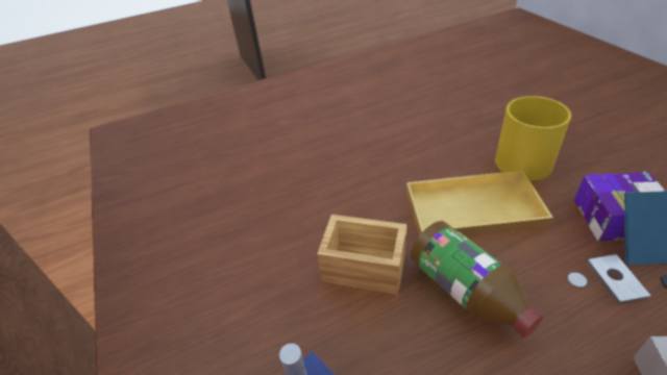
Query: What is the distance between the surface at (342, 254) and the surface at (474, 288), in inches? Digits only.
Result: 6.0
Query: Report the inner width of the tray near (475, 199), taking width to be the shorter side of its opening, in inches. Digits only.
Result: 3.7
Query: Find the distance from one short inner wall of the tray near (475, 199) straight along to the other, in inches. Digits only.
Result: 6.7
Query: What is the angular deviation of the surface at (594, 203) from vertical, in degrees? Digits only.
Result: 1
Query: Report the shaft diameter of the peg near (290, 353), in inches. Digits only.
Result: 0.7
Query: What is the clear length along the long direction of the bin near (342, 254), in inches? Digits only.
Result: 3.2
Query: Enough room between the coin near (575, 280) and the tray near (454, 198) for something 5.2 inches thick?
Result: Nope
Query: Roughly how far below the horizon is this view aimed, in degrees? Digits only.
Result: 42
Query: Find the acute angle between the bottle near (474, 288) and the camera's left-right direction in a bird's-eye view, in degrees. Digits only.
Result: 55
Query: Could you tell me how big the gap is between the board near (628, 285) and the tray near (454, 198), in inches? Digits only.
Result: 2.7
